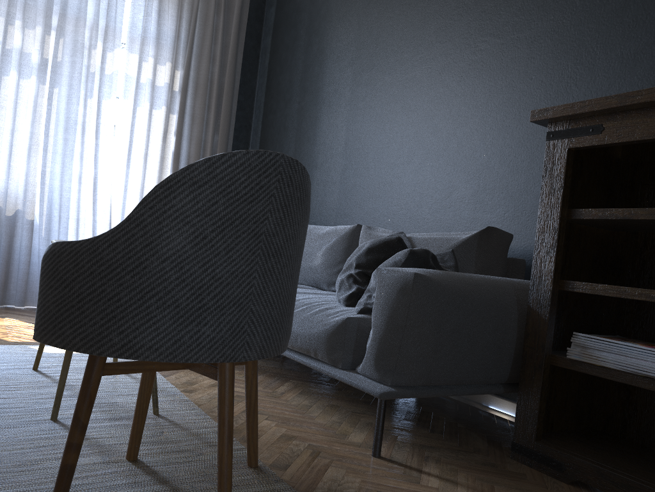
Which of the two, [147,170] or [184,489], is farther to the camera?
[147,170]

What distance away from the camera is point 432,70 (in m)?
3.08

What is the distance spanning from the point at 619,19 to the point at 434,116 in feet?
3.38

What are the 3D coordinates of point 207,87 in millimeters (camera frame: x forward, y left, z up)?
(4623, 978, 1364)

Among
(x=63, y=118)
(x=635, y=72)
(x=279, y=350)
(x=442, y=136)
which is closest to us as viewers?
(x=279, y=350)

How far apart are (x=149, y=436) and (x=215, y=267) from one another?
815 millimetres

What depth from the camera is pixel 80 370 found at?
2412 millimetres

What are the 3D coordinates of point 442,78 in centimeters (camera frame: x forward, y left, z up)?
(300, -61, 93)

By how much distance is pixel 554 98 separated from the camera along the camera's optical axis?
7.87ft

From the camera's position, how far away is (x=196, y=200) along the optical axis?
3.70ft

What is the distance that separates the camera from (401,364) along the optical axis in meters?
1.76

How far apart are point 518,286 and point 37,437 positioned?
162 centimetres

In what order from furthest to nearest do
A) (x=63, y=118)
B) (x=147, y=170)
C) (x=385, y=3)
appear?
(x=147, y=170), (x=63, y=118), (x=385, y=3)

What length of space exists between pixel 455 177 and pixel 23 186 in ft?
9.93

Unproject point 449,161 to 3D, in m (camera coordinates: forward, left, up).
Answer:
(2.90, -0.63, 0.48)

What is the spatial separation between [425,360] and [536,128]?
4.17ft

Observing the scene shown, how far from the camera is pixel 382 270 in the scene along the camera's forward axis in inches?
72.7

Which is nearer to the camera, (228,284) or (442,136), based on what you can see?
(228,284)

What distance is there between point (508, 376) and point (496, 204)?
930mm

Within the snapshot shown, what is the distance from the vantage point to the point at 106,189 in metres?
4.27

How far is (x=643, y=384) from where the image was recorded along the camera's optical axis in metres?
1.59

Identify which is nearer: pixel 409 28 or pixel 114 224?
pixel 409 28

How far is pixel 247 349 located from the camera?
4.07ft
